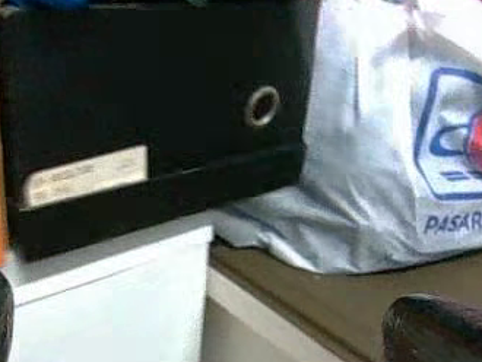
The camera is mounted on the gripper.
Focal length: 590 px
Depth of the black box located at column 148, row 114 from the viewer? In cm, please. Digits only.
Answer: 31.9
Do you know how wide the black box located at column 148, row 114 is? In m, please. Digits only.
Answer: 0.122
